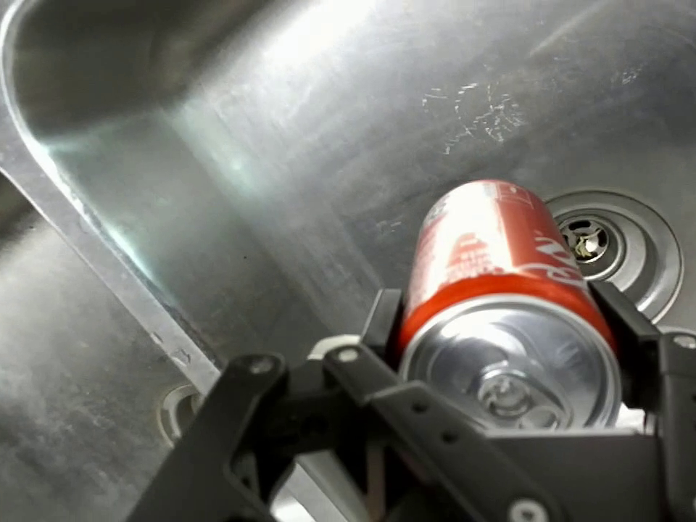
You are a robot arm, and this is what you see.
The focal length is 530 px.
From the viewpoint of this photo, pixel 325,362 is 11.9 cm away.
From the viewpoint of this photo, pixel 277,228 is 38.3 cm away.
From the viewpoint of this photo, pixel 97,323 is 50.2 cm away.
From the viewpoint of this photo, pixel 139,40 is 31.6 cm away.
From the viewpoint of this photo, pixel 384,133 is 34.1 cm away.
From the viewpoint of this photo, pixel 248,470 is 9.7 cm away.
